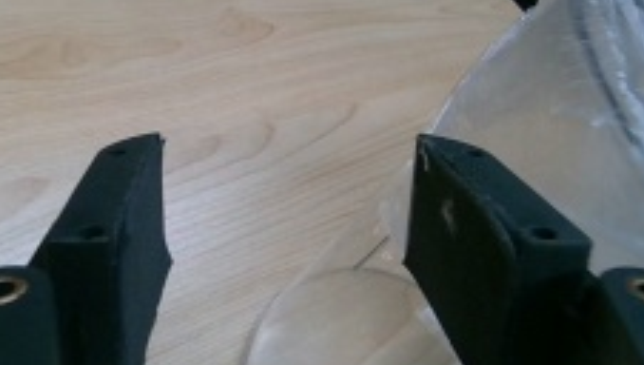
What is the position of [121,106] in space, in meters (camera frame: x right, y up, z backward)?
(-0.086, 0.032, -0.255)

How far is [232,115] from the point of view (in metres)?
0.290

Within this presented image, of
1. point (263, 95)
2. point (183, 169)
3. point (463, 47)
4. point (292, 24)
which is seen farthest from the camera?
point (463, 47)

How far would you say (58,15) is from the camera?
10.36 inches

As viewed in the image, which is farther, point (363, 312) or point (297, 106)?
point (297, 106)

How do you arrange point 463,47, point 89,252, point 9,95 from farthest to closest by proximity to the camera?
point 463,47
point 9,95
point 89,252

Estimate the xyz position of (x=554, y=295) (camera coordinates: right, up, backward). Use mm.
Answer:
(25, -12, -74)

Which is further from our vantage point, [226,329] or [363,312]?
[363,312]

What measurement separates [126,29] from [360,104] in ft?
0.446

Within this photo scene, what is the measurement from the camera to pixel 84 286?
7.4 centimetres

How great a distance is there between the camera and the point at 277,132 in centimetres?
30.1

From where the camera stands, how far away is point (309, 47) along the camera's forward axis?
0.357 meters

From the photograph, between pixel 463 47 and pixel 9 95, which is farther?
pixel 463 47

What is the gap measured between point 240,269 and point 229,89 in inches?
3.83

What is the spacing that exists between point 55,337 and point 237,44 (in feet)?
0.907

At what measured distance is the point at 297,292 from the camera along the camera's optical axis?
10.04 inches

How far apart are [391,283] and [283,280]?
0.058 m

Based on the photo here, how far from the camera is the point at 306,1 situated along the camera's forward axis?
382 mm

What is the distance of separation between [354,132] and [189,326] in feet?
0.500

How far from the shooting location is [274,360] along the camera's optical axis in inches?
9.12

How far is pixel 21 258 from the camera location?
197mm

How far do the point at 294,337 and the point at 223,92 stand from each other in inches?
4.80

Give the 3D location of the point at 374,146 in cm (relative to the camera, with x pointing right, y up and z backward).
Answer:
(2.7, 1.9, -33.7)
